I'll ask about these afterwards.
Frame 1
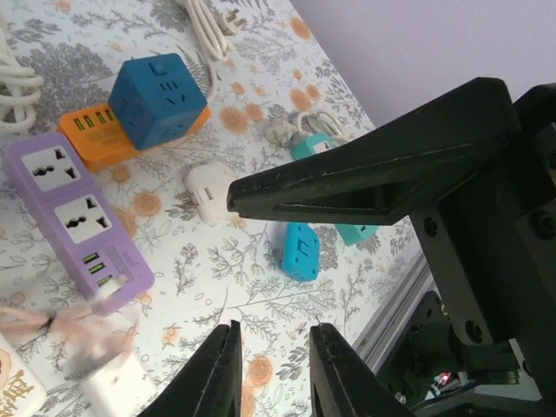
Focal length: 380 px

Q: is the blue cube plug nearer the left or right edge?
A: left
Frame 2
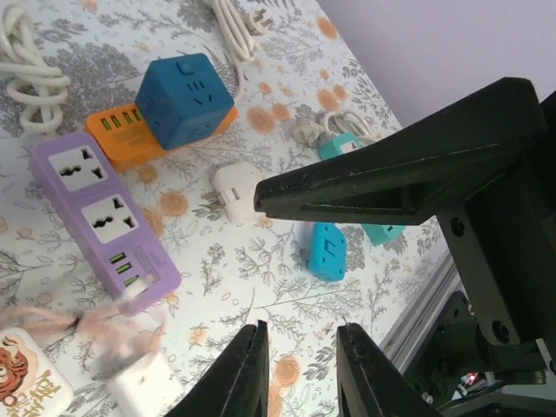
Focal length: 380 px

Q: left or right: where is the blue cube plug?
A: left
